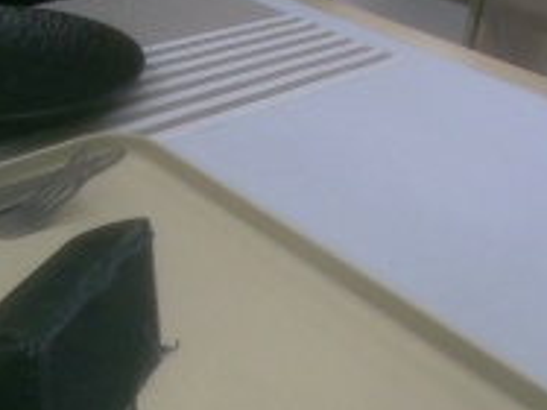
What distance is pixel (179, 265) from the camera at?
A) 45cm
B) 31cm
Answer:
B) 31cm
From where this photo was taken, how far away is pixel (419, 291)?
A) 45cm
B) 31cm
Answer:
B) 31cm
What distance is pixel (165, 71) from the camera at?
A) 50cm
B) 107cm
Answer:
A) 50cm
